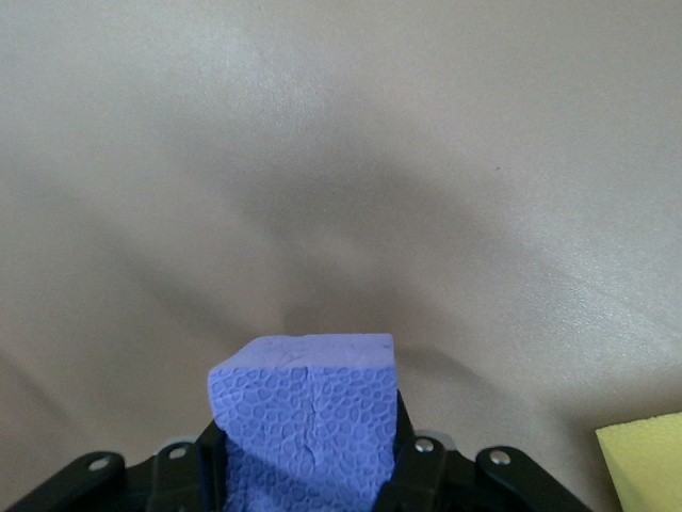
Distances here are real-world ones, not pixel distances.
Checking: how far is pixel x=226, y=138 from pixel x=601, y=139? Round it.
7 in

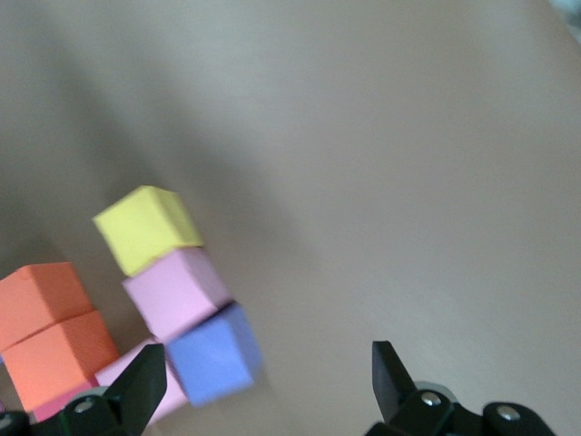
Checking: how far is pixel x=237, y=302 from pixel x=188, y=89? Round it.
9 in

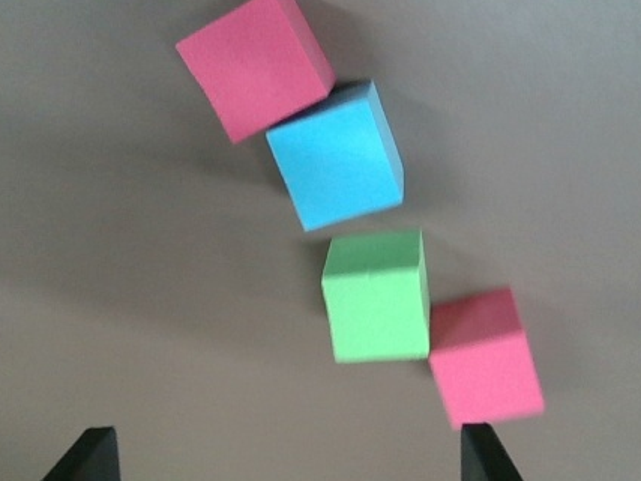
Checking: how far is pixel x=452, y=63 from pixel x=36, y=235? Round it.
12 in

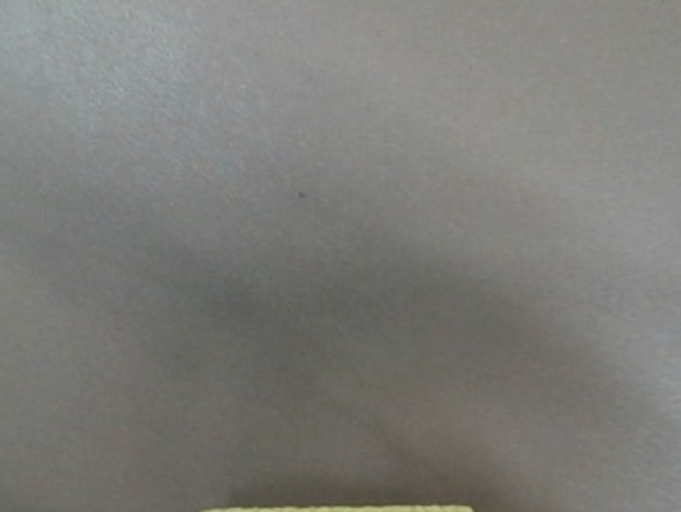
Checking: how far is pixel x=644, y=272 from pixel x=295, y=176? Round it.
3 in

